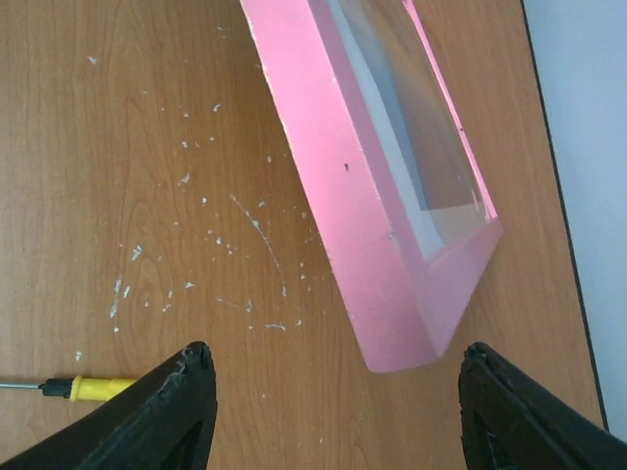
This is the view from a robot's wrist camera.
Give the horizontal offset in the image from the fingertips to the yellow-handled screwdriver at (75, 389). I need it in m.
left by 0.200
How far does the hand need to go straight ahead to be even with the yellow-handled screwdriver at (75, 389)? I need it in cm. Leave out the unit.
13.9
